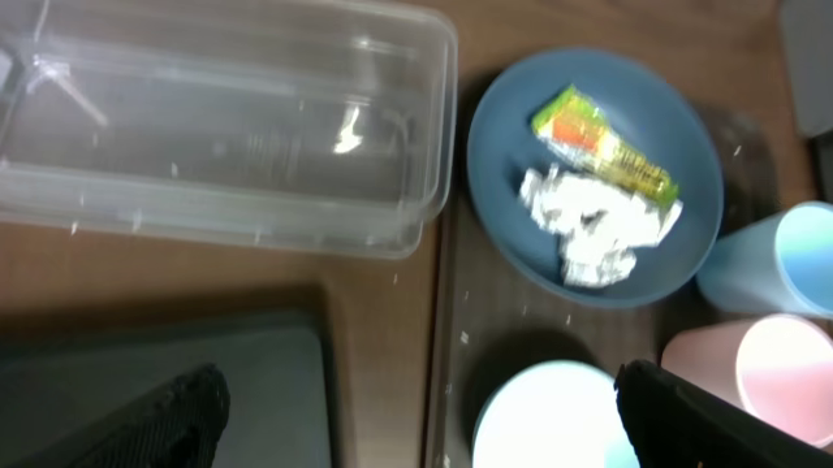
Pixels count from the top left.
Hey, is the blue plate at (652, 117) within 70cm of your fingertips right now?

yes

